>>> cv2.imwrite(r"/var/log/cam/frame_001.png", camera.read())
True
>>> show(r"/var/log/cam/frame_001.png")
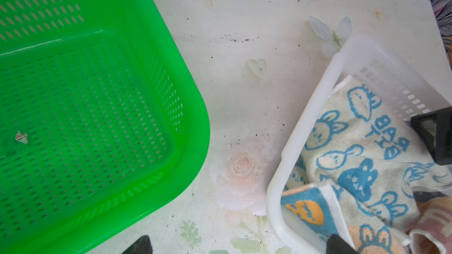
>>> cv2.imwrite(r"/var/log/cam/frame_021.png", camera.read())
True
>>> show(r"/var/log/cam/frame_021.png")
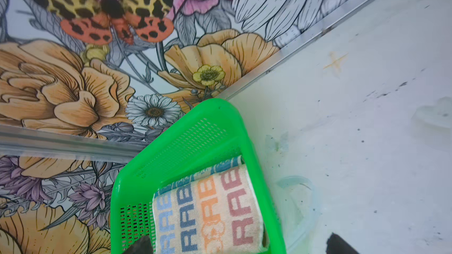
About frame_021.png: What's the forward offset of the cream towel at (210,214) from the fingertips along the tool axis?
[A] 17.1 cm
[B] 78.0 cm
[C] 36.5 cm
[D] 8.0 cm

A

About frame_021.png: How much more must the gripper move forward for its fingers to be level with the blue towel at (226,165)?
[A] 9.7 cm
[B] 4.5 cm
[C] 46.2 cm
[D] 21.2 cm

D

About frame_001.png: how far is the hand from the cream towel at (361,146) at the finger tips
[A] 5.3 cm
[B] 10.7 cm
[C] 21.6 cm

C

